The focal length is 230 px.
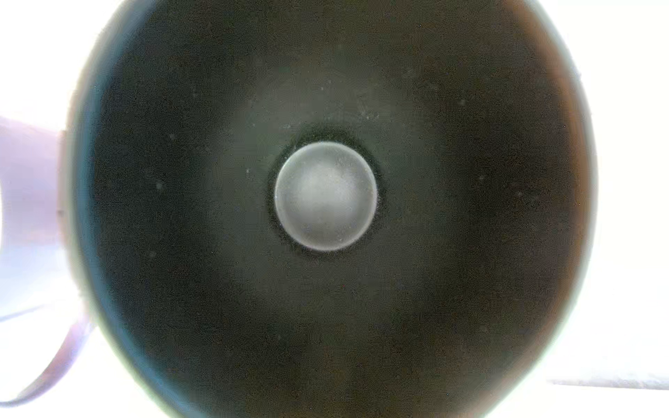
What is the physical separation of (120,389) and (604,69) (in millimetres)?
404

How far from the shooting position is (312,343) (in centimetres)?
8.4

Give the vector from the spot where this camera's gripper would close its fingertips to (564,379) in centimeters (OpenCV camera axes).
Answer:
(16.5, 6.1, 6.7)

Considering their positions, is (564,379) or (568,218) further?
(564,379)

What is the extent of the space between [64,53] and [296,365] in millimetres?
254

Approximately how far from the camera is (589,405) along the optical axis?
0.16 meters

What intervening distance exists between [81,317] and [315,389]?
0.15 metres

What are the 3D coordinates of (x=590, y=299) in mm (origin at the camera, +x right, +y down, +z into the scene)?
(185, 62, 164)

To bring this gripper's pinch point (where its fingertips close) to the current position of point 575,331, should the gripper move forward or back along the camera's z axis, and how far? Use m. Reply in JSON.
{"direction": "forward", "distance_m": 0.070}

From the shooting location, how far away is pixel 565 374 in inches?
6.38

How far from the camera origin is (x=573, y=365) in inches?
6.43

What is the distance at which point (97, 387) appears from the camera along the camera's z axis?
0.539ft

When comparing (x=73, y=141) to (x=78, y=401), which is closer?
(x=73, y=141)

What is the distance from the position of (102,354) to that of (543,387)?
307 millimetres

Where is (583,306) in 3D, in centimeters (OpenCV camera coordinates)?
(18.1, 6.6, 16.4)

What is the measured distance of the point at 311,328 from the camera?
0.301 ft

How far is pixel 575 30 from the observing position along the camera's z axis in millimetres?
169

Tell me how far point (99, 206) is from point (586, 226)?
0.11 meters

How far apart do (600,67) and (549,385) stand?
213 mm

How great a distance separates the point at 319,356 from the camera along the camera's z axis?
0.07 meters

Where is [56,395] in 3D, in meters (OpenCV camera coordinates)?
(-0.189, 0.126, 0.164)

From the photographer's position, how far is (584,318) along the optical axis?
16.4 cm

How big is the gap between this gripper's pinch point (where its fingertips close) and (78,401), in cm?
20.3

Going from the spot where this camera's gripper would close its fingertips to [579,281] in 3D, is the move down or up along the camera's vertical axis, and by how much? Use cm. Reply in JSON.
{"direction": "up", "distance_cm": 3.5}
